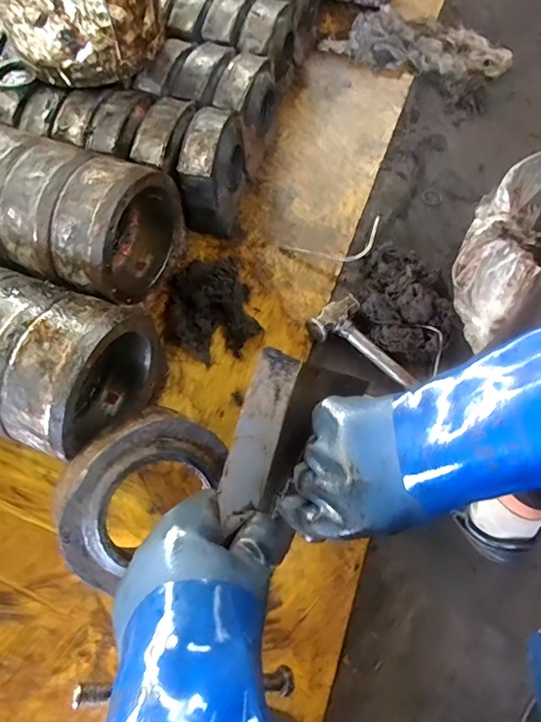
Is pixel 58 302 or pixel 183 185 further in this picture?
pixel 183 185

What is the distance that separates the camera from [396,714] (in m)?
0.602

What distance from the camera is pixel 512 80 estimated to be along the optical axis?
1120 millimetres

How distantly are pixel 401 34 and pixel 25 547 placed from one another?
1.336m

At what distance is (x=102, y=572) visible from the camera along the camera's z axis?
1.828 ft

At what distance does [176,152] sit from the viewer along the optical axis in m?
0.809

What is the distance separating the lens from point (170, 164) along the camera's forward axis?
0.806 meters

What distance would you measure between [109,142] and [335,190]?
0.451 meters

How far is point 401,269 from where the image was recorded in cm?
86.1

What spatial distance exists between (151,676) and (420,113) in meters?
1.218

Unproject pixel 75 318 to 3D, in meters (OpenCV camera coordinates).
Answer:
(-0.252, -0.055, 0.602)

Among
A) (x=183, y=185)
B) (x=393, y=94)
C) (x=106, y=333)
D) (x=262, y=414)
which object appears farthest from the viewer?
(x=393, y=94)

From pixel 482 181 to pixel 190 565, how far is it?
1.026m

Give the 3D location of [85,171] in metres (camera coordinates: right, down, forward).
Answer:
(-0.271, -0.277, 0.683)

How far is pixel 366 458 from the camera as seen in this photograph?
296mm

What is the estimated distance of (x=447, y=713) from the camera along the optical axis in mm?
607

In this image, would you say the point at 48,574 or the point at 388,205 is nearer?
the point at 48,574

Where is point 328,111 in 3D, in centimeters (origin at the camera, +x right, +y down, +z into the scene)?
(13.5, -58.2, 108.8)

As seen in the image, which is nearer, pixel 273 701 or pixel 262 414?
pixel 262 414

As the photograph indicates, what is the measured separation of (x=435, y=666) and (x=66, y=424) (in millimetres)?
581

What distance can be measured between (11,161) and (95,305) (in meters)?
0.264

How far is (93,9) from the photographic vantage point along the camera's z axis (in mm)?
717

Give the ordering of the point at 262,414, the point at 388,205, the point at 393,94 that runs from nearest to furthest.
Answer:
the point at 262,414 → the point at 388,205 → the point at 393,94
